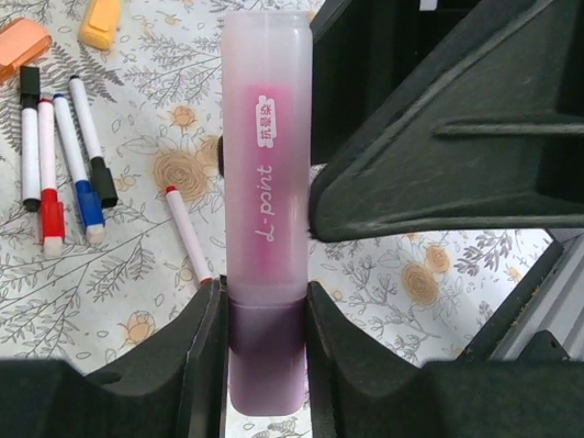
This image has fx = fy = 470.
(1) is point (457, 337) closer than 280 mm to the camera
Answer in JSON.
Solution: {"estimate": false}
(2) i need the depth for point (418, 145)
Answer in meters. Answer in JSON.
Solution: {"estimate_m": 0.105}
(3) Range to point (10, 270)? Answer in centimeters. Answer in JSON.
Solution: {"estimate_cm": 25.4}
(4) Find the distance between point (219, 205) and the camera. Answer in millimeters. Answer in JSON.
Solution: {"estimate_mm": 345}
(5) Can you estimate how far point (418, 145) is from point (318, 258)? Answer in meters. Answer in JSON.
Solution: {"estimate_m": 0.267}
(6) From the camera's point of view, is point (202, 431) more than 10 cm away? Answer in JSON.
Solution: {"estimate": false}
